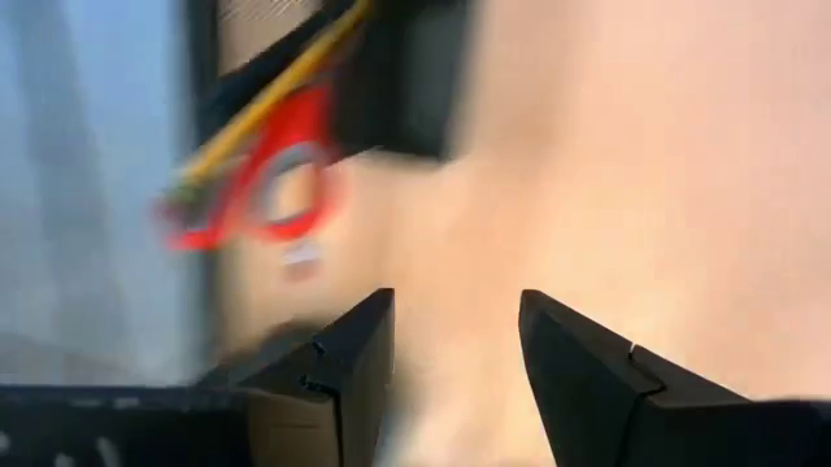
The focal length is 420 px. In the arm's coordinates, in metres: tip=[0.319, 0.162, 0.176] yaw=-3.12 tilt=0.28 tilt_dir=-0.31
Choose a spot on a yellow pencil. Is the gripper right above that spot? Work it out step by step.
Yellow pencil: at (279, 81)
Spot straight below the gripper: (507, 199)
Gap right in the image ≈ -0.097 m
Gap up in the image ≈ 0.067 m
Image right, in the arm's axes = (cos(yaw), sin(yaw)) = (cos(-3.12), sin(-3.12)) = (-1.000, -0.022)
Image up, in the arm's axes = (-sin(yaw), cos(yaw)) = (0.022, -1.000)
Move = gap right · image right + gap up · image up = -0.097 · (-1.000, -0.022) + 0.067 · (0.022, -1.000) = (0.098, -0.065) m
New position = tip + move = (0.319, 0.162) + (0.098, -0.065) = (0.417, 0.097) m
Distance to move = √(0.098² + (-0.065)²) = 0.118 m
Lined up (within 0.02 m)? 0.118 ≥ 0.02, so no
